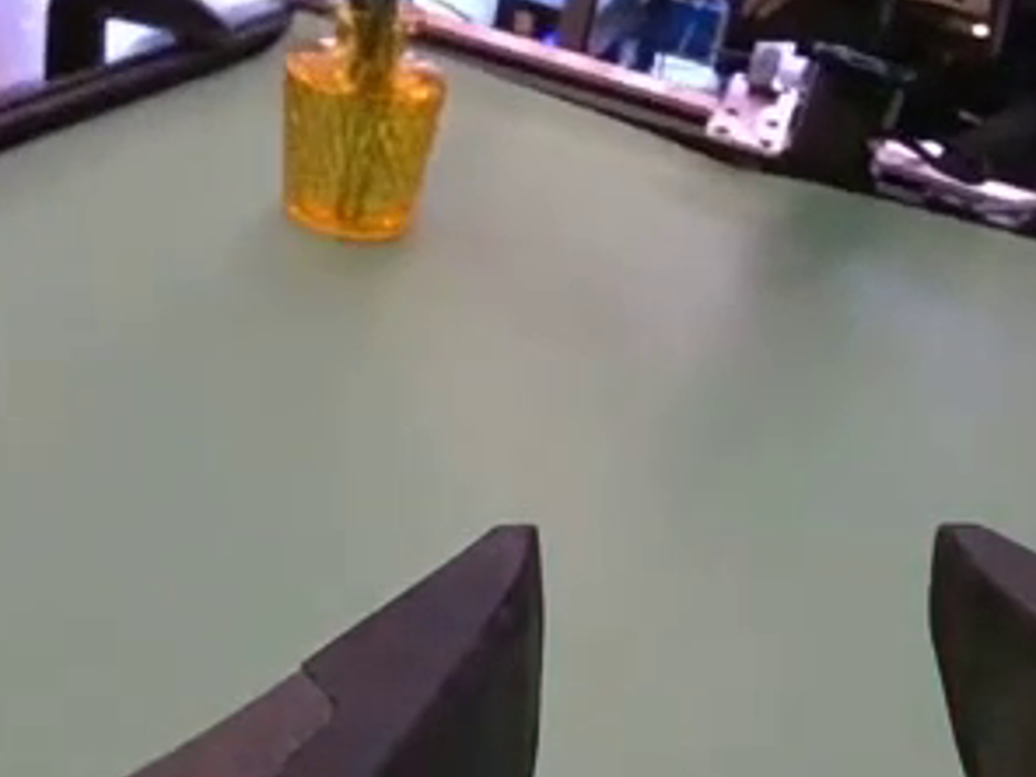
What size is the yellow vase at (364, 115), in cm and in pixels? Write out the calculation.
Physical span ≈ 9.8 cm
Endpoints: (364, 15), (364, 239)
Span in pixels = 239 - 15 = 224 px
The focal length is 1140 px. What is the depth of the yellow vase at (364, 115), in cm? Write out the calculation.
Depth = focal length * physical span / span in pixels = 1140 * 9.8 / 224 = 49.9 cm
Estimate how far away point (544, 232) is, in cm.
57.7
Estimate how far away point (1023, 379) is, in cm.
56.4
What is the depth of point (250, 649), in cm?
29.7
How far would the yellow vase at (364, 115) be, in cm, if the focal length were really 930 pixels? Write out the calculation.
Depth = focal length * physical span / span in pixels = 930 * 9.8 / 224 = 40.7 cm
